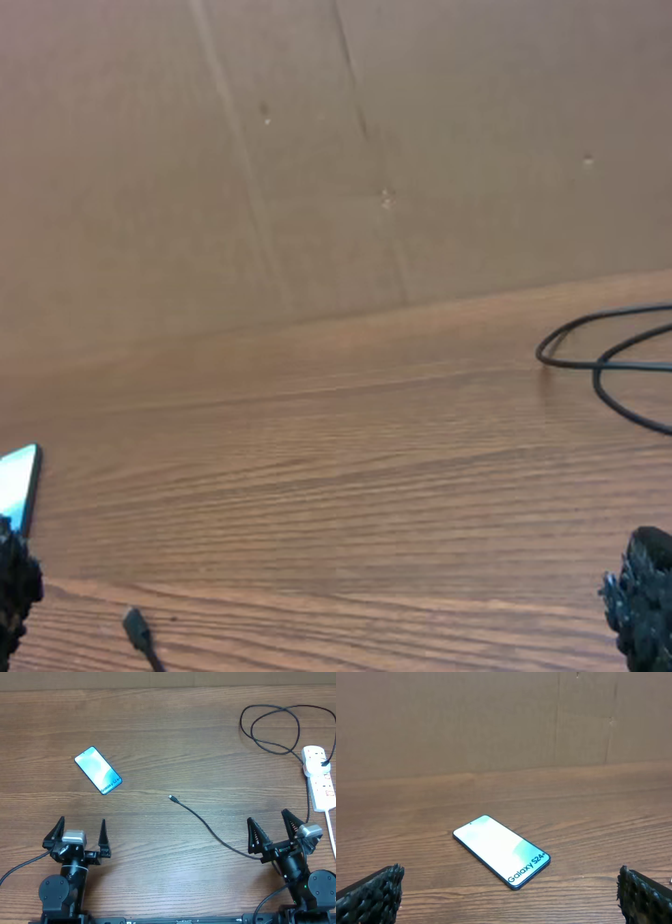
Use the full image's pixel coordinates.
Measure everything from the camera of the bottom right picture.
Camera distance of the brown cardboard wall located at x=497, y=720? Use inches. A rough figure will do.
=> 22
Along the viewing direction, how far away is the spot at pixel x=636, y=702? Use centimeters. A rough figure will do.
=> 56
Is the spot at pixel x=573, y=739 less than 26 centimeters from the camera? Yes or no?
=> no
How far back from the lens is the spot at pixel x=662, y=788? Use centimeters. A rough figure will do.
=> 49
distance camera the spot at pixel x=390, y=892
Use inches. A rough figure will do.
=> 4
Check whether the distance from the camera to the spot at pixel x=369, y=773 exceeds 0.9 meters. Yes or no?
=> no
